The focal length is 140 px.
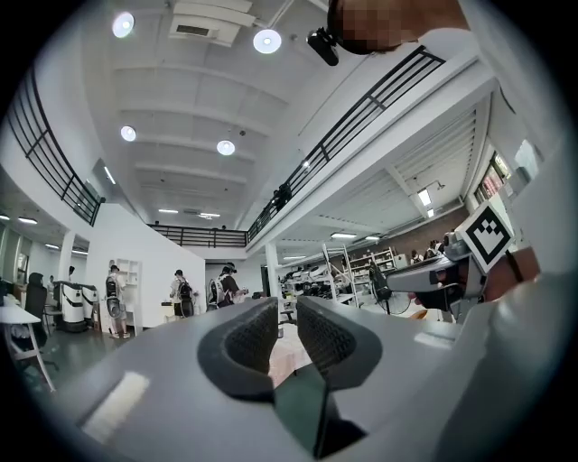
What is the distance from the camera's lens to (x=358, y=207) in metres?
3.249

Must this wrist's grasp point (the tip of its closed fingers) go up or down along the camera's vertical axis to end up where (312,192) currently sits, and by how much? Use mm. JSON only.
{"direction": "up", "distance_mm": 723}

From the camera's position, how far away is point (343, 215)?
11.643 ft

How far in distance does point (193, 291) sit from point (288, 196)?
379.6 cm

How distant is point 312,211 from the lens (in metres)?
2.525

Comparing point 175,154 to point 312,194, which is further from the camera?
point 175,154

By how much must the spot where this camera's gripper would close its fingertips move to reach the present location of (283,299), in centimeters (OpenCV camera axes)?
(-15.2, 179.1, 323.5)

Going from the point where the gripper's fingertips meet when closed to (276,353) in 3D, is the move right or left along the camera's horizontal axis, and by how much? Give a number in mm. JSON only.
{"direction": "left", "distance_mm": 88}

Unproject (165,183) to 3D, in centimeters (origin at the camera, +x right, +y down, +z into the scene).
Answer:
(-619.3, -231.3, 527.7)

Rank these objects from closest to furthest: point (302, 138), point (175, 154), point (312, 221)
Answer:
point (312, 221), point (302, 138), point (175, 154)

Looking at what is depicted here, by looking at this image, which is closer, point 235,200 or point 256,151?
point 256,151

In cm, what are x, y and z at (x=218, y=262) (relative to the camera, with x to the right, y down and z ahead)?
(-320.4, 149.6, 569.0)

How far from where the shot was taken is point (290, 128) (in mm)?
3775

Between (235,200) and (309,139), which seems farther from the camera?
(235,200)

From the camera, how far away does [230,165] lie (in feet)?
18.623

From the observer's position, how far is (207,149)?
4567 millimetres

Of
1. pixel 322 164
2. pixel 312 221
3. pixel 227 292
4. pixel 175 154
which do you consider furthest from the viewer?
pixel 175 154

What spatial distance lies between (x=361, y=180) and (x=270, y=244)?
2988mm

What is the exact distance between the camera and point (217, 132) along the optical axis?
405.5cm

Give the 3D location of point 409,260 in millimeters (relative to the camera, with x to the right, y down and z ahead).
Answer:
(5404, 1390, 4818)

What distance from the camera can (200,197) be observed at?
22.682ft

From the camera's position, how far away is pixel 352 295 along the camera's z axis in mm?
2179

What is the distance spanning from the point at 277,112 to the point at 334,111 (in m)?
2.064

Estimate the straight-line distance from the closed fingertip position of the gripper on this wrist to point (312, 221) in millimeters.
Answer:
3147

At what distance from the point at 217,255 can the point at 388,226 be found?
7624mm

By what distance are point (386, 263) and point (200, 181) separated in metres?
9.957

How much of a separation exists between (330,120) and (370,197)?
7.618 feet
